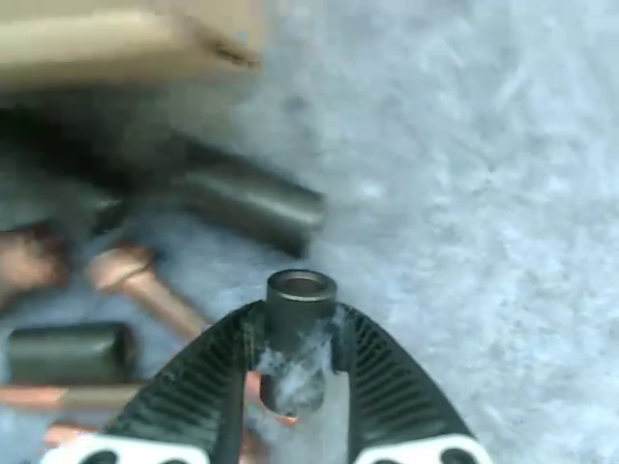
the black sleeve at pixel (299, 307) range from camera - 10.7 centimetres
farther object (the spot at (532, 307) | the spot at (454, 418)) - the spot at (532, 307)
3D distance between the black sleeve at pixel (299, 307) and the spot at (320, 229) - 2.4 centimetres
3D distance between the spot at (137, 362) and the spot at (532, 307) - 12.0 centimetres
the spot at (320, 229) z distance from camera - 12.0 centimetres
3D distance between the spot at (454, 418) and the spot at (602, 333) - 6.6 centimetres
